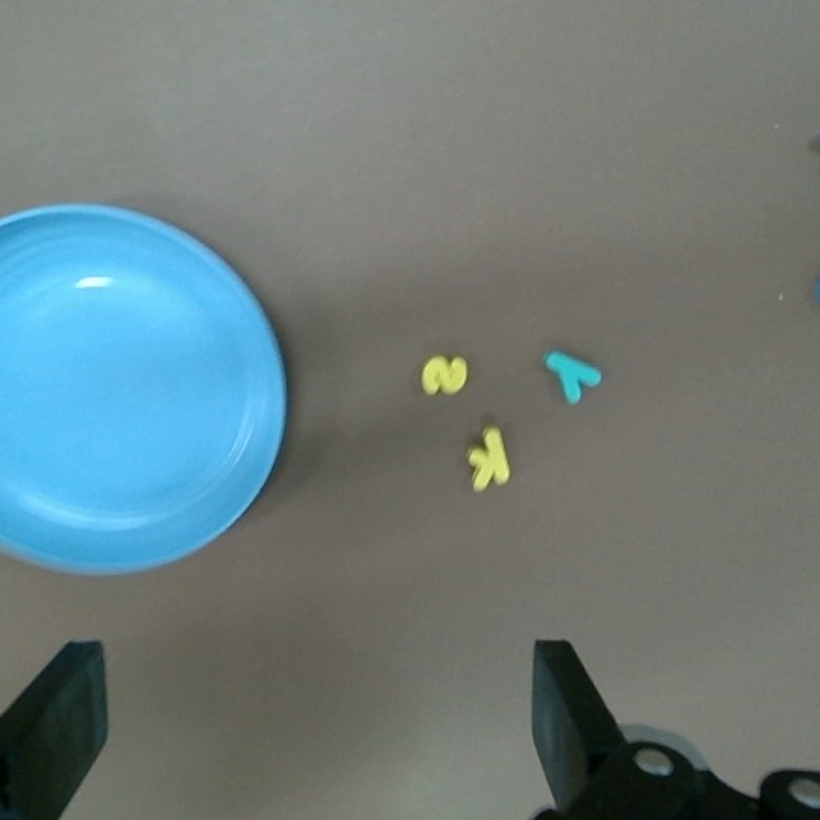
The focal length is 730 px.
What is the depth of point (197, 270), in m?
0.373
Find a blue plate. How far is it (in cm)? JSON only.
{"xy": [88, 388], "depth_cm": 39.1}
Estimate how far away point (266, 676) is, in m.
0.457
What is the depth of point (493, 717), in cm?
48.3
